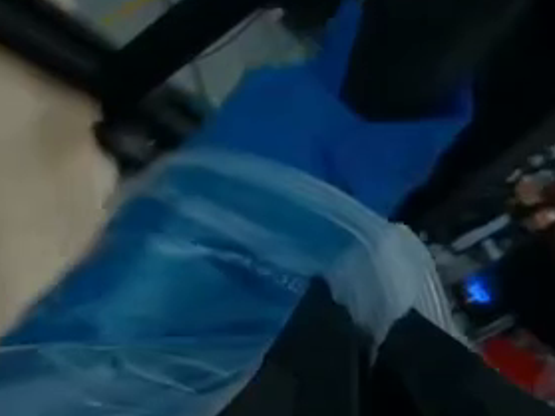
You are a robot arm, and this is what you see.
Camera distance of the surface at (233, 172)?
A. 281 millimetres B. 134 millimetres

B.

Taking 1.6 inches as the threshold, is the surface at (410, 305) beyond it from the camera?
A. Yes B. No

A.

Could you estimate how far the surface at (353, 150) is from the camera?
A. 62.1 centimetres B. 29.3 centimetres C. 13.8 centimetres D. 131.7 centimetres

C.

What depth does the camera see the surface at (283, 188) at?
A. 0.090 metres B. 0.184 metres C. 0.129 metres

C.

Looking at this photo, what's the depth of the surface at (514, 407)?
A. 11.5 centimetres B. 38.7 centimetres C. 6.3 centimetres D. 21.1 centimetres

C.

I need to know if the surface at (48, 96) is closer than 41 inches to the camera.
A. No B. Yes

B.

